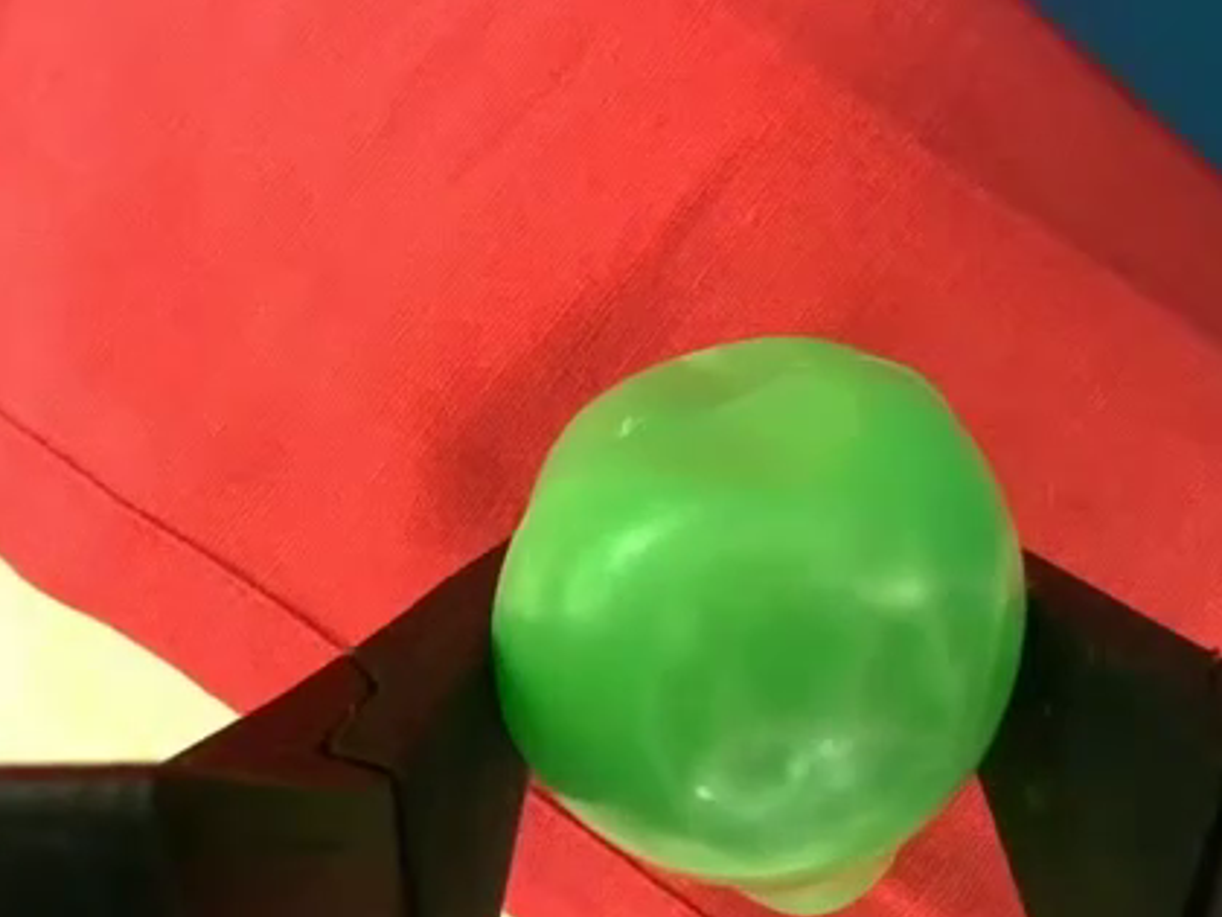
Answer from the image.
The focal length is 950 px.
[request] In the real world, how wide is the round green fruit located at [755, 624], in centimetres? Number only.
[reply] 4.2
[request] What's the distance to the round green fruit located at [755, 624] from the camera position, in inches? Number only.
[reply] 2.8
